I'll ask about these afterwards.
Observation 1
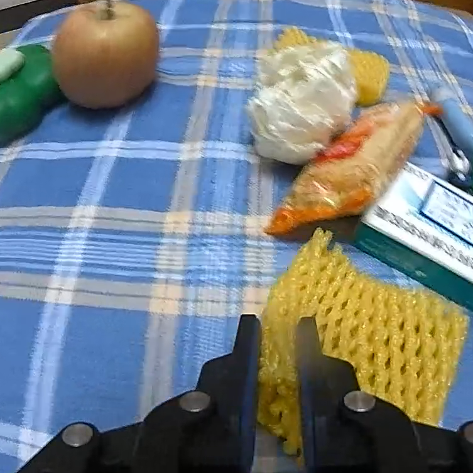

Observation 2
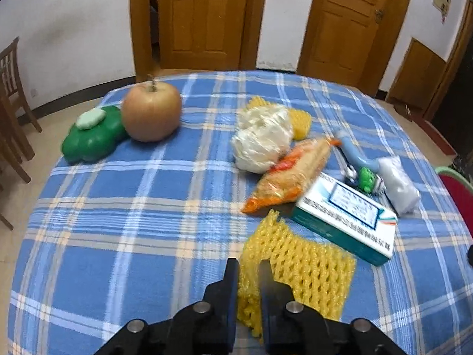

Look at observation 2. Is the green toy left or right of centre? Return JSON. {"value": "left"}
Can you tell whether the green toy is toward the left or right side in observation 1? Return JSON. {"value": "left"}
